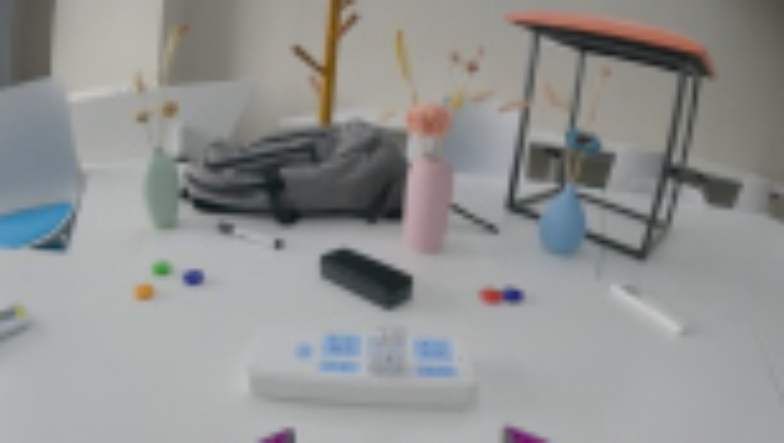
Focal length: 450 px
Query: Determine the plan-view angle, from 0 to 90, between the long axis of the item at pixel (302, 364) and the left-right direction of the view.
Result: 1 degree
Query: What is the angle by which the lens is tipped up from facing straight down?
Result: 71 degrees
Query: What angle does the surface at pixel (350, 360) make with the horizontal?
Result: 2 degrees
